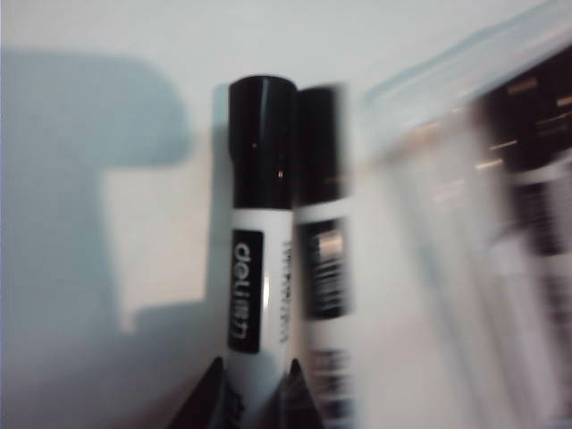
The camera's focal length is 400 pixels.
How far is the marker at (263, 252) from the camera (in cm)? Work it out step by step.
True size ~ 1.4 cm
Endpoints: (231, 251), (290, 253)
Size in pixels = sqrt((290 - 231)**2 + (253 - 251)**2) = 59 px
Distance from the camera = focal length * true size / size in pixels = 400 * 1.4 / 59 = 9.5 cm
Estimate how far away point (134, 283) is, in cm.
11.0
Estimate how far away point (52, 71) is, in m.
0.100
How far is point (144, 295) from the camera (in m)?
0.111
